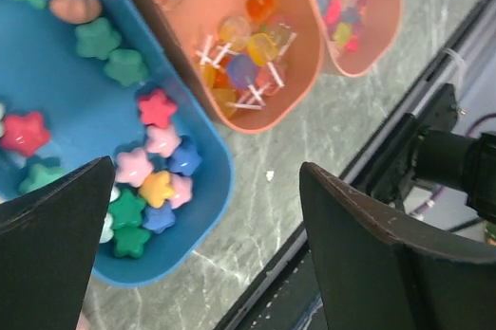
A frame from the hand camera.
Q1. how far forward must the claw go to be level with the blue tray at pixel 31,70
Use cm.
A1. 6.0

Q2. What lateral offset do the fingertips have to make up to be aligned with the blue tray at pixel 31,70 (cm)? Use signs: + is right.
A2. -9.1

